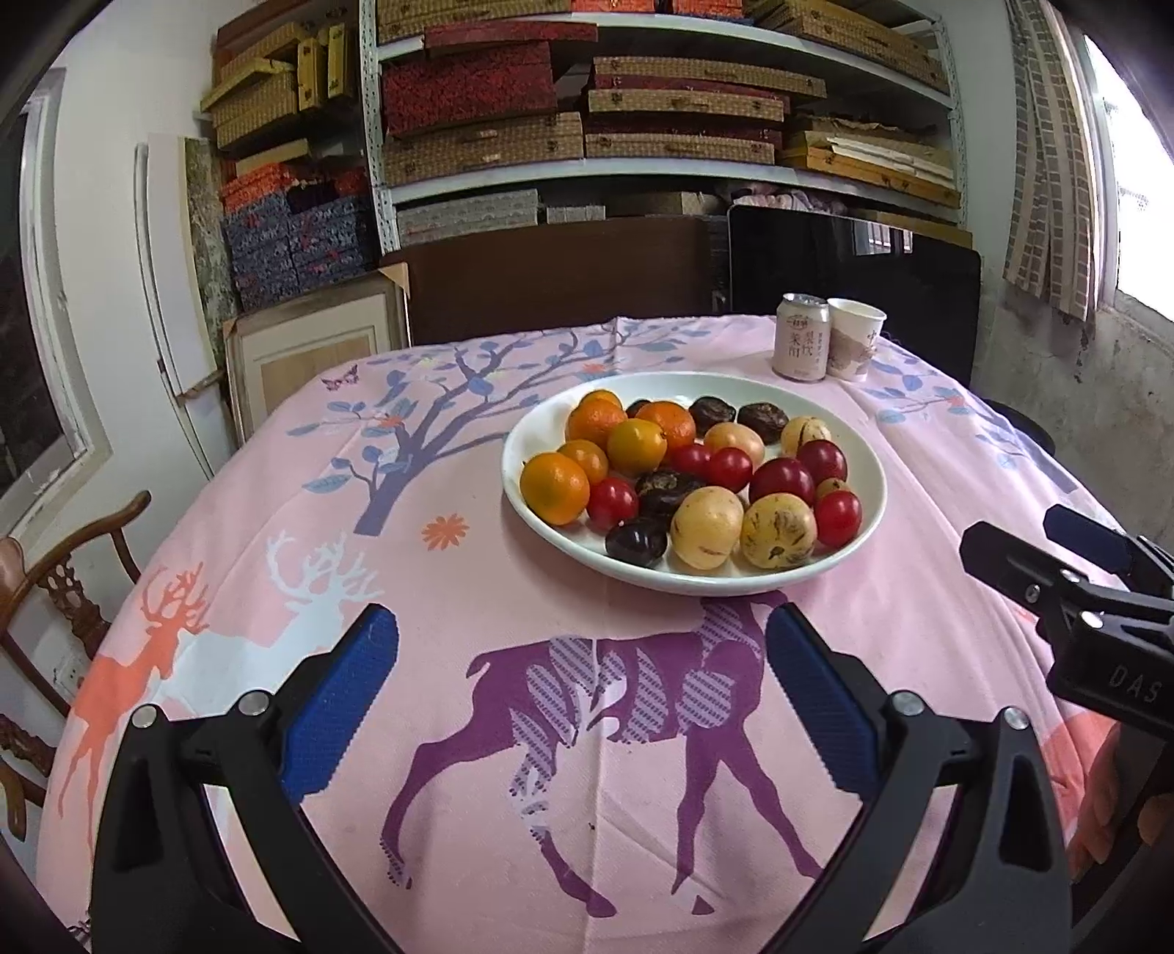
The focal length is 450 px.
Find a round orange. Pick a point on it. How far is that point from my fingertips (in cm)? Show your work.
Where the fingertips would meet: at (579, 601), depth ≈ 13.1 cm
Round orange: at (552, 485), depth ≈ 23.7 cm
Forward = object depth - fingertip depth = 23.7 - 13.1 = 10.6 cm
Right of the fingertips ≈ -1.4 cm
Down from the fingertips ≈ -3.4 cm
Distance = √(forward² + right² + down²) = √(10.6² + (-1.4)² + (-3.4)²) = 11.2 cm
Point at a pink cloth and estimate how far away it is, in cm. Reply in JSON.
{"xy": [540, 829], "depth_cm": 13.3}
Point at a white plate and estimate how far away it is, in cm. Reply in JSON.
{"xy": [540, 432], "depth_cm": 32.8}
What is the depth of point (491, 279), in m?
1.075
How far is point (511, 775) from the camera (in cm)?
15.3
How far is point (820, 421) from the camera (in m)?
0.294
